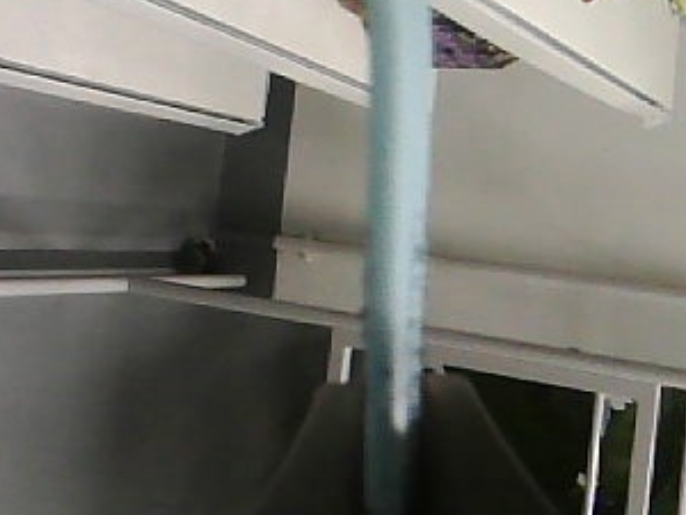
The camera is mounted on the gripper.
Question: Give me the range from the camera to pixel <367, 369>. I need it in feet. Digits only.
Answer: 0.3

Question: From the camera's point of view, is pixel <469, 78> more than 11 feet away?
Answer: no

Question: Could you estimate how far pixel <241, 40> is from the camera (feet)? Digits only.
Answer: 3.3

Question: How far back from the lens is pixel <474, 161> (feet)? Digits only.
Answer: 5.3

Question: From where this photo was taken, how far away is pixel <136, 170> (feet)? Digits only.
Answer: 5.3

Question: Please compute the straight-line distance between pixel <367, 369> and pixel <433, 200>. I need it in feet. Digits only.
Answer: 5.1

Question: If I'm looking through this camera, how far away is pixel <680, 200> (feet)? Digits only.
Answer: 4.9

